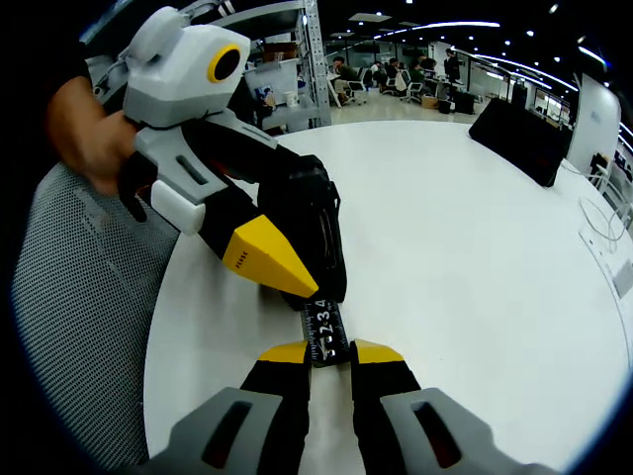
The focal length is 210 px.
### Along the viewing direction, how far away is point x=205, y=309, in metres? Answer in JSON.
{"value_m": 0.149}

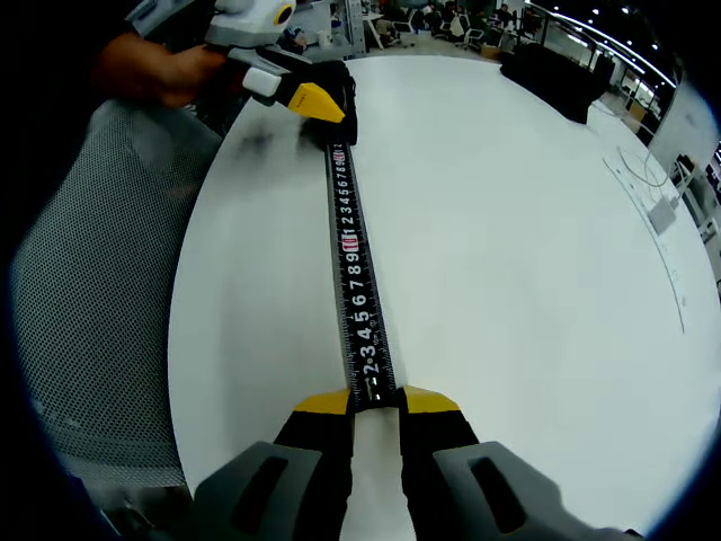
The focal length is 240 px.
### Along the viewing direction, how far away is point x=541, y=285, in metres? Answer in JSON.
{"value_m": 0.141}

